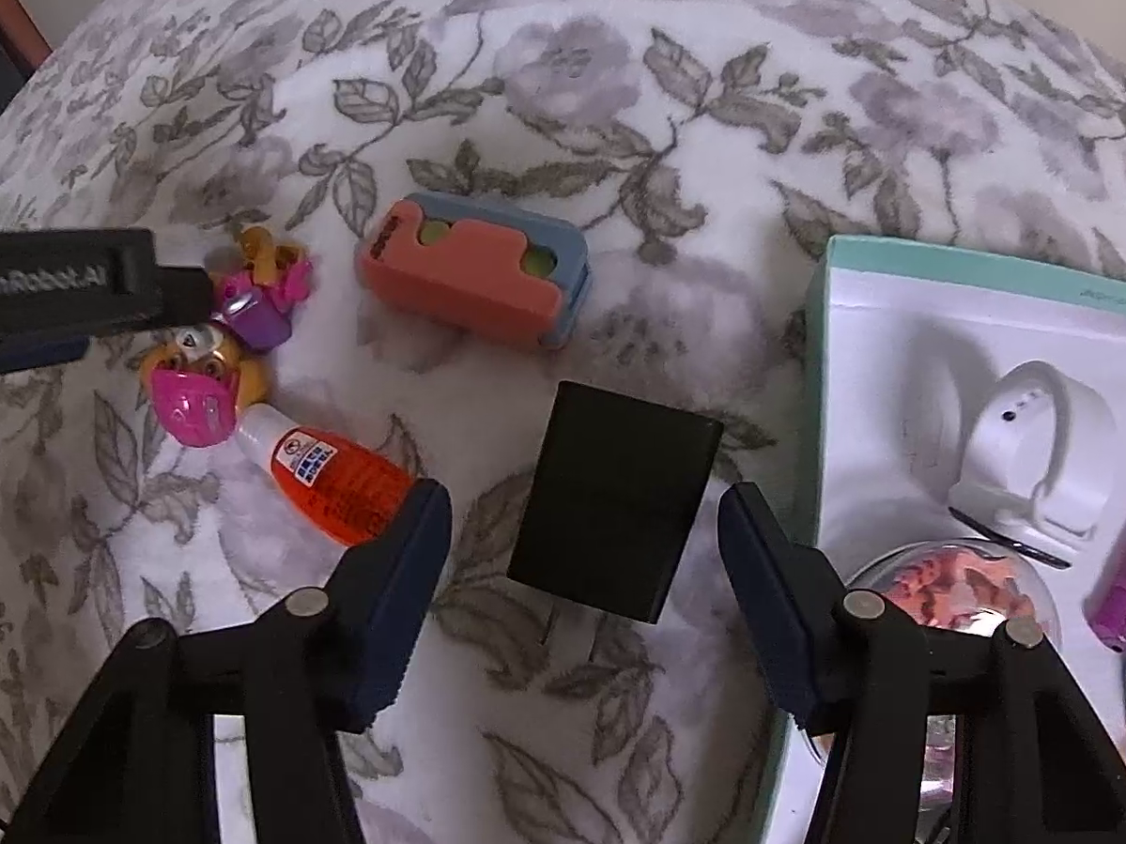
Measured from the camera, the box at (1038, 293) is 0.144 m away.
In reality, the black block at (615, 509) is 0.039 m wide.
